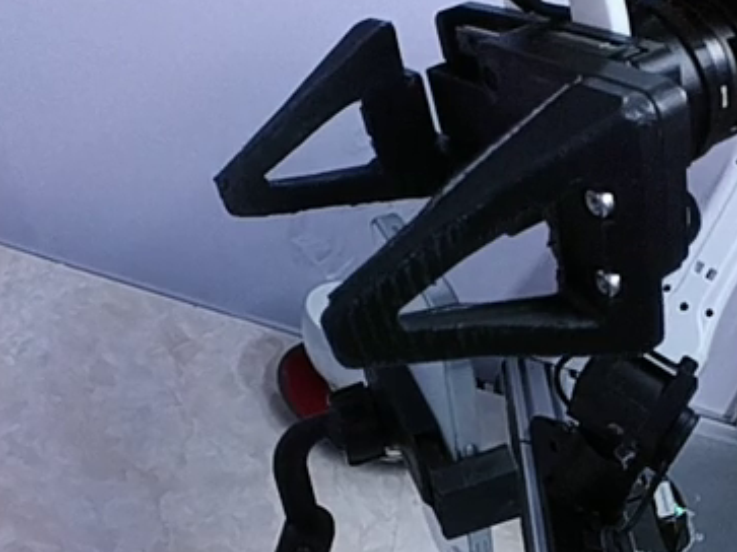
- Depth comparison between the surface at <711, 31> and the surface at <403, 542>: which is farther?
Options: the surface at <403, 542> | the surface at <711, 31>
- the surface at <403, 542>
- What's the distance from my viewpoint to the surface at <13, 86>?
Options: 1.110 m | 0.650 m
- 0.650 m
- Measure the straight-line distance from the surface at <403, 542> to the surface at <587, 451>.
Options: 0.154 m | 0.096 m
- 0.154 m
